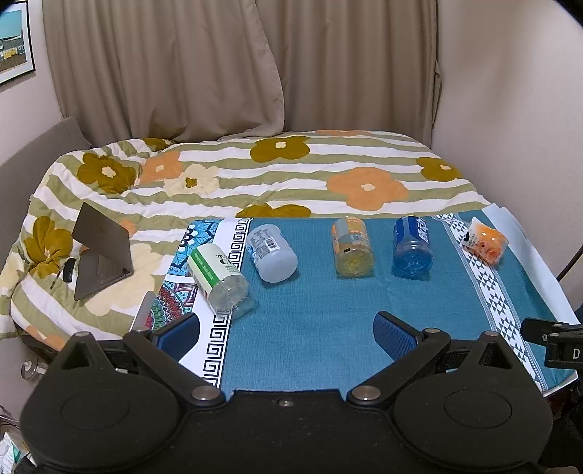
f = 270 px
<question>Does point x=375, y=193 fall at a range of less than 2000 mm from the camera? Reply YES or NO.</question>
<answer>YES</answer>
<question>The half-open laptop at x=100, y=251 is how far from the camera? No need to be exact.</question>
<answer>In this image, the depth of the half-open laptop at x=100, y=251 is roughly 62 cm.</answer>
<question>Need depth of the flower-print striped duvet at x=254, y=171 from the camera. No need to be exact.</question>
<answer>From the lens, the flower-print striped duvet at x=254, y=171 is about 104 cm away.</answer>
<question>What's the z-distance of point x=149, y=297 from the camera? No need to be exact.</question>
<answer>Point x=149, y=297 sits 36 cm from the camera.</answer>
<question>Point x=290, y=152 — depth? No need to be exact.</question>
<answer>Point x=290, y=152 lies at roughly 110 cm from the camera.</answer>
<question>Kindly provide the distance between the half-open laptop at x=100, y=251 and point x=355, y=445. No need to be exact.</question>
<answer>The half-open laptop at x=100, y=251 and point x=355, y=445 are 78 cm apart.</answer>
